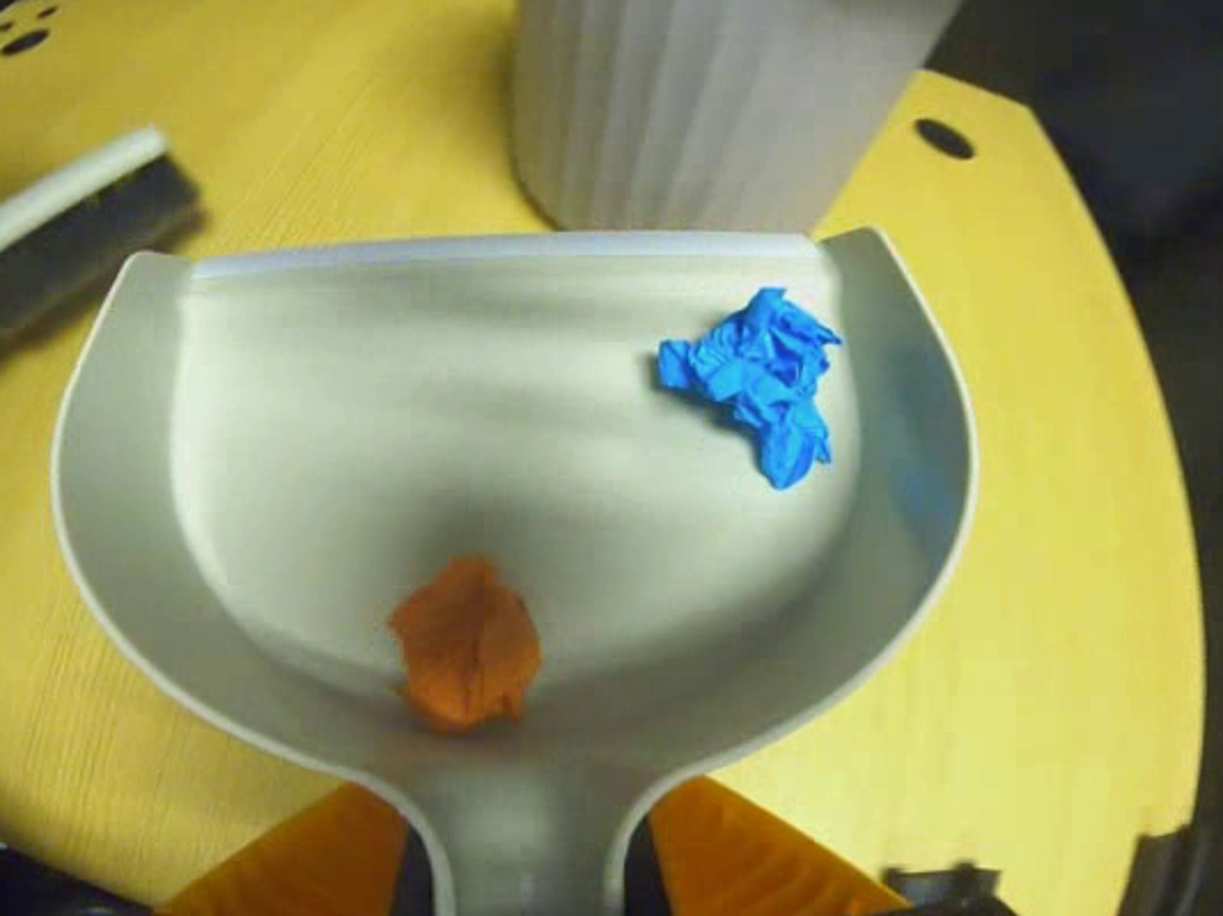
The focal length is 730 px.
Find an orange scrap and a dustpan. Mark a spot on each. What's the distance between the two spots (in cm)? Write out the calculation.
Orange scrap: at (464, 623), depth ≈ 17.0 cm
Dustpan: at (363, 412), depth ≈ 19.9 cm
Offset in the image plane ≈ 6.6 cm
Depth offset = 19.9 - 17.0 = 2.9 cm
Distance = √(offset in the image plane² + depth offset²) = √(6.6² + 2.9²) = 7.2 cm
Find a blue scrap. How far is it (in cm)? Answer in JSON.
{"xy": [751, 366], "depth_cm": 18.9}
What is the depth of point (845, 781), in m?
0.237
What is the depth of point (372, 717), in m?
0.151
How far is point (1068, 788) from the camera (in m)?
0.225
